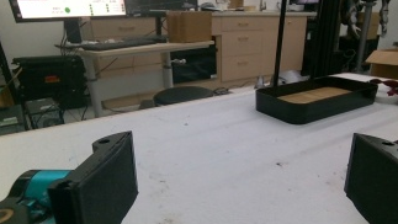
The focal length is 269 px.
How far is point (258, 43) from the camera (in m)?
2.96
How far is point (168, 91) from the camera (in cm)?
142.6
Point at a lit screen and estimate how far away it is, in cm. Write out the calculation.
Position in the image: (67, 0)
Endpoints: (18, 2), (123, 2)
Size in pixels = 123 - 18 = 105 px
Physical size ≈ 55.0 cm
Depth = focal length × physical size / size in pixels = 269 × 55.0 / 105 = 140.9 cm
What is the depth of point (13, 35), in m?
2.36
